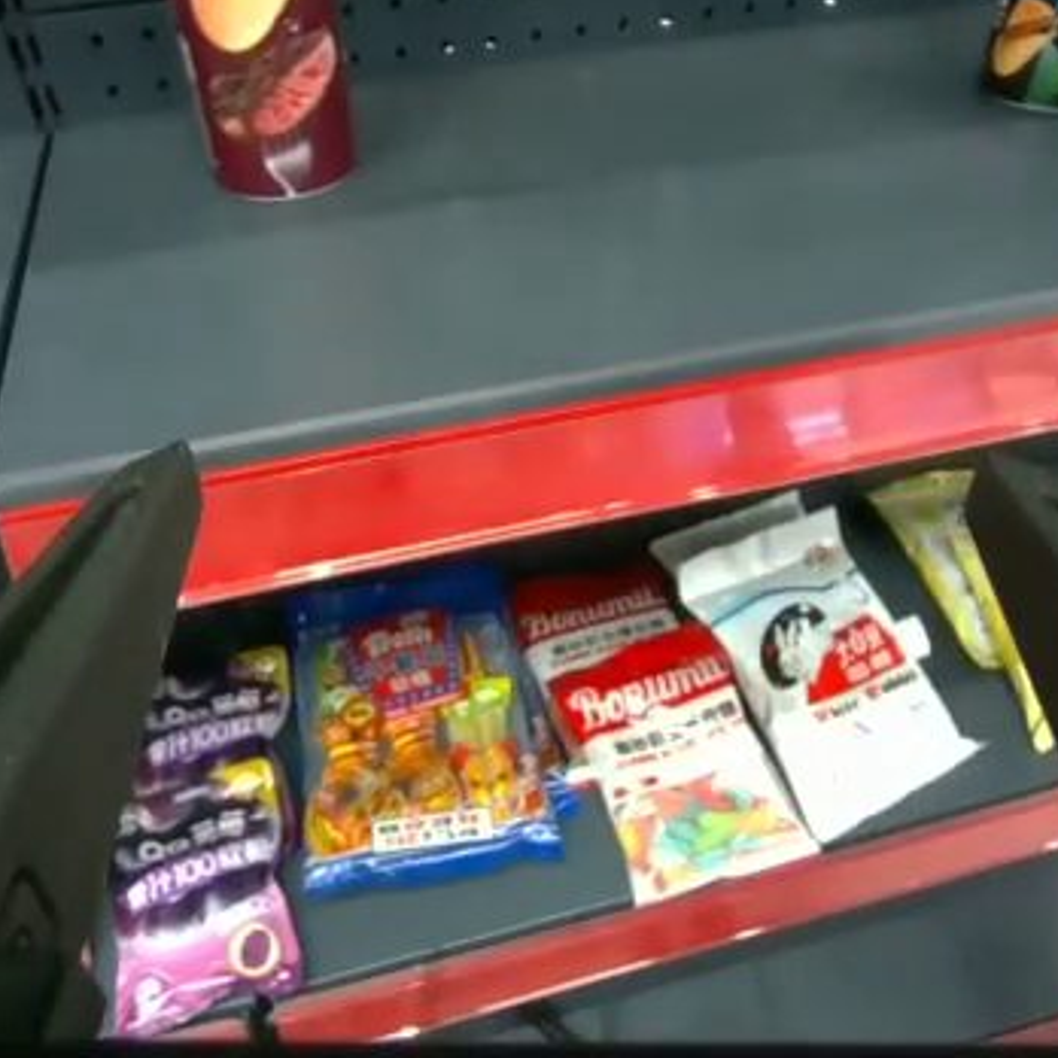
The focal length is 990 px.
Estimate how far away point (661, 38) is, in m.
0.551
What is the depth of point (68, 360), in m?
0.353
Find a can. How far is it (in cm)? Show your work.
Position in the image: (256, 117)
Endpoints: (192, 86), (343, 66)
Span in the image = √((343 − 192)² + (86 − 66)²) = 152 px
Actual span ≈ 6.3 cm
Distance = focal length × actual span ÷ span in the image = 990 × 6.3 ÷ 152 = 41.0 cm
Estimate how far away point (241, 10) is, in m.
0.381
